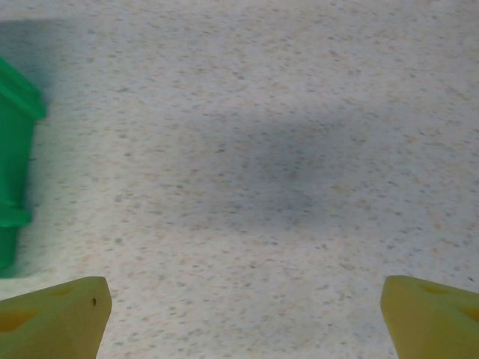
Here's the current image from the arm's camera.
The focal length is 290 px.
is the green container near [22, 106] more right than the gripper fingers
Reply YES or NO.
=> NO
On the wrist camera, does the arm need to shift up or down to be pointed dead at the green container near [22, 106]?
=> Up
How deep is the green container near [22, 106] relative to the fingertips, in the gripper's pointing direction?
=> About 6.2 in
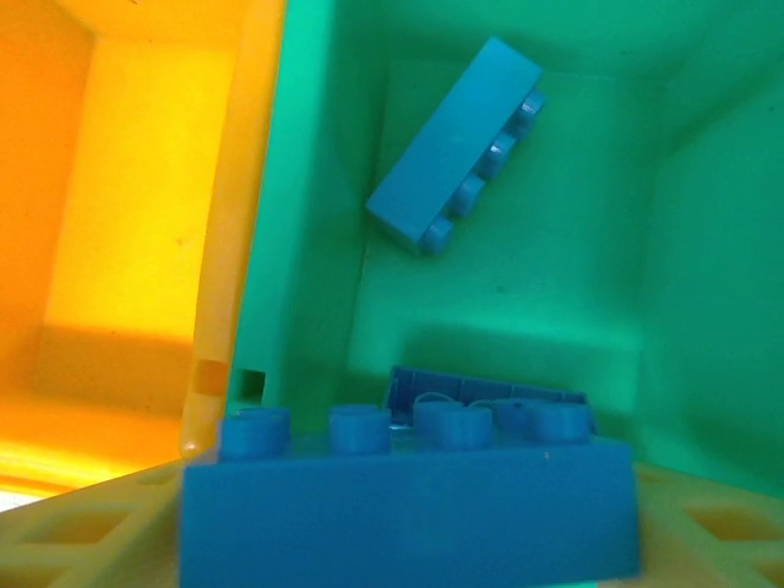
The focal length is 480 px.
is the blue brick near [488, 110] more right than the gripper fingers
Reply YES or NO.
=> YES
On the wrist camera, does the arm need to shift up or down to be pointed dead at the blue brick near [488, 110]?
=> Up
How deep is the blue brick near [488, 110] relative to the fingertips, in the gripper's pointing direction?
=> About 3.3 in
